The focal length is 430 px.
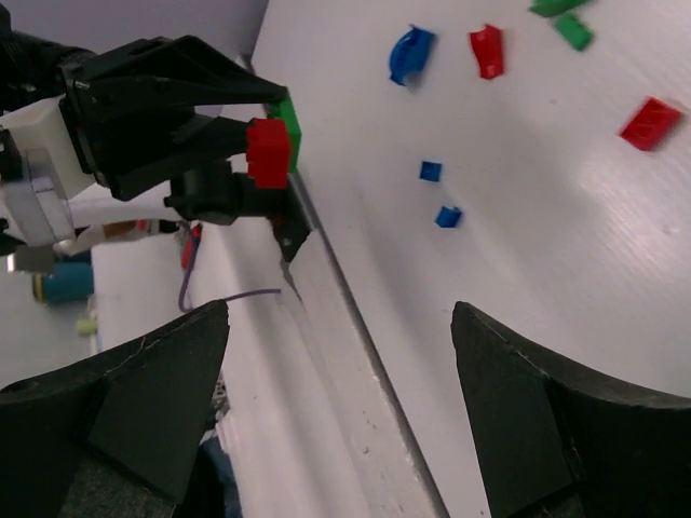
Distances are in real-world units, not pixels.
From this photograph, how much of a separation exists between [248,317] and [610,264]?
24.78 inches

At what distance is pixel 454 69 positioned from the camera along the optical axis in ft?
1.130

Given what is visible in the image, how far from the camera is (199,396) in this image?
0.120 m

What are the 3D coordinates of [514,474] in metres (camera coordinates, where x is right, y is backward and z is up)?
(0.034, -0.090, -0.046)

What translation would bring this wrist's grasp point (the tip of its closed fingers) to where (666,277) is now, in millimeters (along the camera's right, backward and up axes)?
(175, -78, 7)

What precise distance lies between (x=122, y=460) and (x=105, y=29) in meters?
0.735

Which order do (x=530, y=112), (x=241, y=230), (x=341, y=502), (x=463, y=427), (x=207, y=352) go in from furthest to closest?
(x=241, y=230) → (x=341, y=502) → (x=463, y=427) → (x=530, y=112) → (x=207, y=352)

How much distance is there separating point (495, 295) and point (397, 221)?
127 millimetres

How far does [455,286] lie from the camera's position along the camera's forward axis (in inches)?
13.92

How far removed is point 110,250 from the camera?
2545mm

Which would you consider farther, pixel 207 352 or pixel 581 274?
pixel 581 274

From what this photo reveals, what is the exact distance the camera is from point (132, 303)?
8.036ft

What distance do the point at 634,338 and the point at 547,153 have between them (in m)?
0.126

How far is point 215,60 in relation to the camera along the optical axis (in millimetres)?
293

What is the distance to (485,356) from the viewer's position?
10.9 centimetres

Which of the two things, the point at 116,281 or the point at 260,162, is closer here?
the point at 260,162

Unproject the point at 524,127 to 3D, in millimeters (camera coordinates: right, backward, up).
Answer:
(119, -295, 90)

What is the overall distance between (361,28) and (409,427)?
41.4cm

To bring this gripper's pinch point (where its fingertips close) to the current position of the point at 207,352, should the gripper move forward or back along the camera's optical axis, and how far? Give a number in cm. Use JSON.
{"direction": "back", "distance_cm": 2.1}

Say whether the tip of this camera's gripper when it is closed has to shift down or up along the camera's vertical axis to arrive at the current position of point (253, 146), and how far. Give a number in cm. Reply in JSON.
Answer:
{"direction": "up", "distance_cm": 8.6}

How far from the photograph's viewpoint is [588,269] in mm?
261

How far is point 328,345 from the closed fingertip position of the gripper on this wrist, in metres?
0.383

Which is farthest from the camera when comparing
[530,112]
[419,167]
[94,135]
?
[419,167]

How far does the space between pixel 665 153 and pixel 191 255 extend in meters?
0.976

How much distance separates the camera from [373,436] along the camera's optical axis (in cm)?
45.1

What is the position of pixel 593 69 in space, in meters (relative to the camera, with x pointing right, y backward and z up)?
(0.145, -0.254, 0.113)

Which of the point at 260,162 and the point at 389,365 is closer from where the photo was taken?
the point at 260,162
